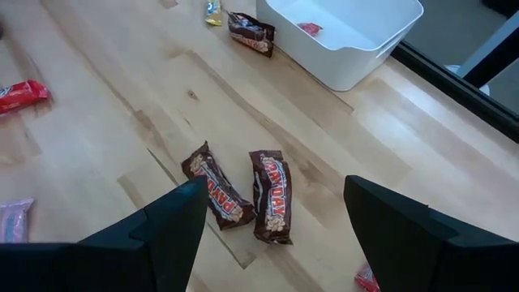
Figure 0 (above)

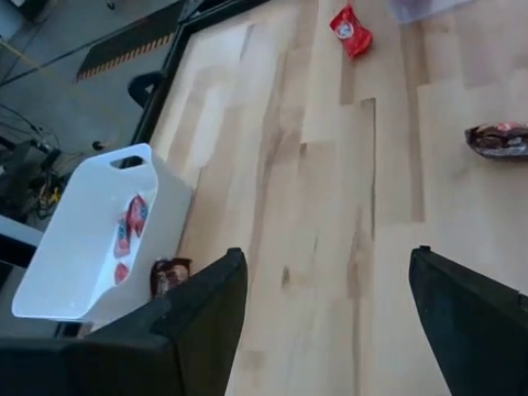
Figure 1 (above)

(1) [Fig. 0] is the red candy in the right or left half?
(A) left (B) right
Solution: A
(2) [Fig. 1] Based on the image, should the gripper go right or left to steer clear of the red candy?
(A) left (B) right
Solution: B
